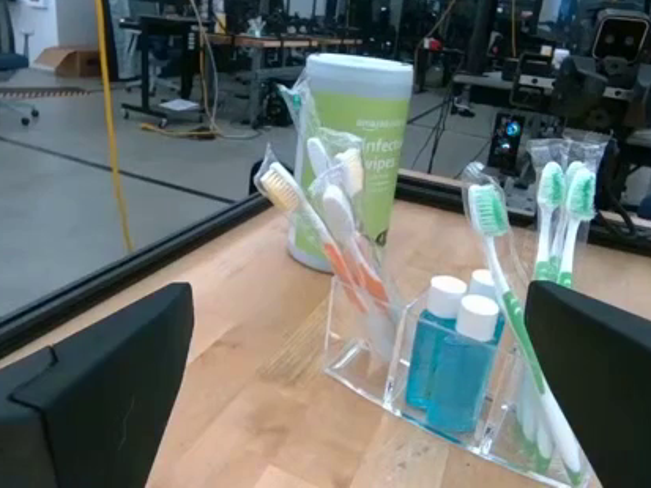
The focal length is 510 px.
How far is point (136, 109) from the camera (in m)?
4.864
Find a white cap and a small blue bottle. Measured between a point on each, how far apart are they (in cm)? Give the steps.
White cap: at (479, 307), depth: about 30.4 cm
Small blue bottle: at (448, 290), depth: about 32.0 cm
Difference across the image: about 1.6 cm
Depth difference = 32.0 - 30.4 = 1.6 cm
Straight-line distance = sqrt(difference across the image^2 + depth difference^2) = sqrt(1.6^2 + 1.6^2) = 2.3 cm
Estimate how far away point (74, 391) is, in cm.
6.4
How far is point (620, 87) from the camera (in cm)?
50.8
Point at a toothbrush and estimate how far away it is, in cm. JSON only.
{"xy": [580, 195], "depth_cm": 30.6}
